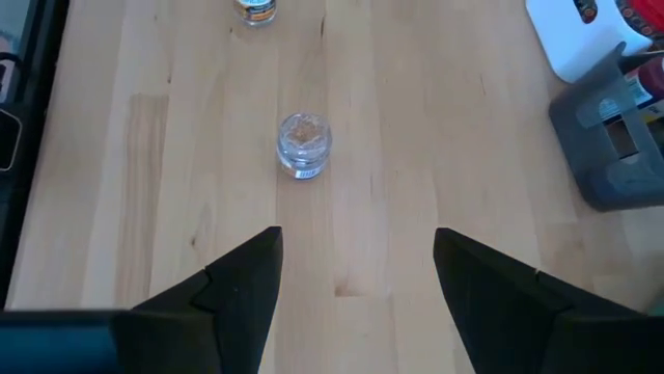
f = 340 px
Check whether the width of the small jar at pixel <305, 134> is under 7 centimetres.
yep

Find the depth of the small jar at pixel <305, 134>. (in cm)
24.2 centimetres

